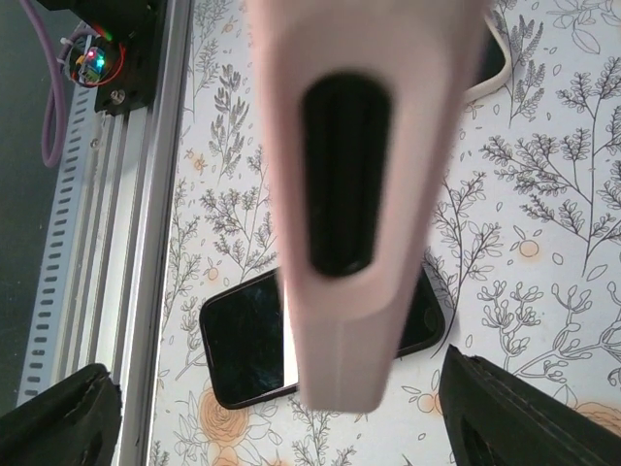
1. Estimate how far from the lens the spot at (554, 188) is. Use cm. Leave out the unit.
23.3
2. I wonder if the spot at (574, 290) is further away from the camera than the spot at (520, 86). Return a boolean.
False
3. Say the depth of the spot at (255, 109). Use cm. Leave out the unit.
33.1
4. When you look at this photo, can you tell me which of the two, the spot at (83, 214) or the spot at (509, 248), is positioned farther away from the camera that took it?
spot at (83, 214)
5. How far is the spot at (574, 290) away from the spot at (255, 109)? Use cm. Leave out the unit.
24.5
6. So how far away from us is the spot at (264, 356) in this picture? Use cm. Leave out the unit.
25.9
